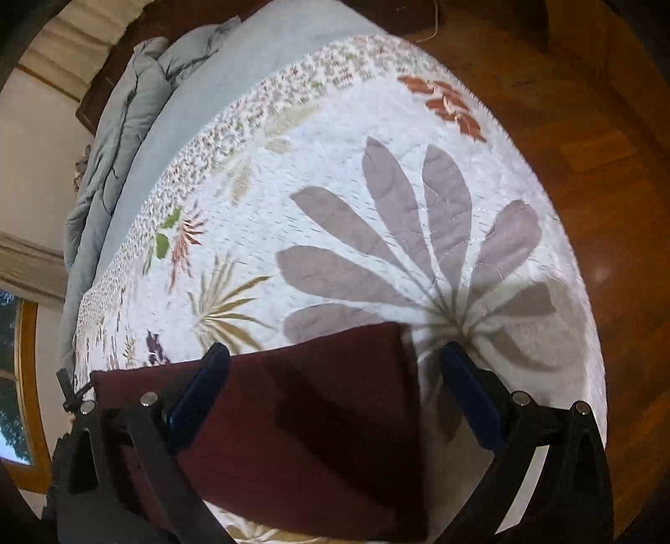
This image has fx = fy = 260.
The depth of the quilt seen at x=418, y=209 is 116 mm.
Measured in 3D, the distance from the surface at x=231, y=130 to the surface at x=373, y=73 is 166 mm.
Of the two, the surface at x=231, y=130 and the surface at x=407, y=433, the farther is the surface at x=231, y=130.
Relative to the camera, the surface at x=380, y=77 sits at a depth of 155 mm.
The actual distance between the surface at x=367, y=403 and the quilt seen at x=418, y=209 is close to 91 mm.
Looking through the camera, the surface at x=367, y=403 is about 100 mm away.
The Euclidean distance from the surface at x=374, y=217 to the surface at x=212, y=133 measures 277 mm.
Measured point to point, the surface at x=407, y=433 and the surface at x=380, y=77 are 230 mm apart.
